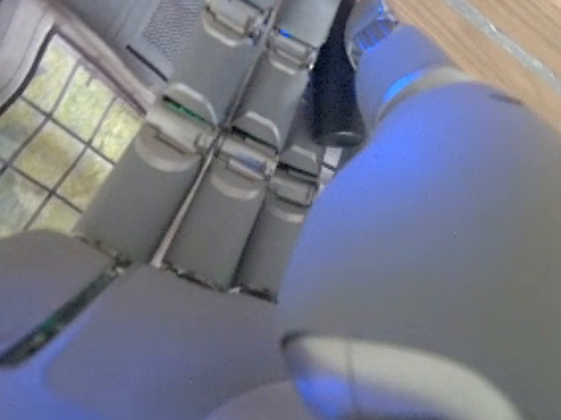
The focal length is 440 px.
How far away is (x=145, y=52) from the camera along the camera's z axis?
0.598 meters

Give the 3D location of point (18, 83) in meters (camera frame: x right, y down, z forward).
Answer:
(-0.315, -0.142, 0.535)

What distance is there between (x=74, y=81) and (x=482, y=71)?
1.626 ft

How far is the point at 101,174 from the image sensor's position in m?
0.560

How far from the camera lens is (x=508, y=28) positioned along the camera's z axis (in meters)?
0.429

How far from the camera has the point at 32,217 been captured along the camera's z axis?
49.9cm

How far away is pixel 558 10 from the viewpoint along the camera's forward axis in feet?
1.240

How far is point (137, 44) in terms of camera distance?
59.5 cm

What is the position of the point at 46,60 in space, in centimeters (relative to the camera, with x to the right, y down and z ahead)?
(-28.0, -16.8, 53.1)

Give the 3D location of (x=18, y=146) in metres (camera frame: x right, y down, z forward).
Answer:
(-0.302, -0.069, 0.516)

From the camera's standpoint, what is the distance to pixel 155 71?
60.2cm

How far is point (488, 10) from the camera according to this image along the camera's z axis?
41.8 cm

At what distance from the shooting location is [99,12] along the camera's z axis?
22.66 inches
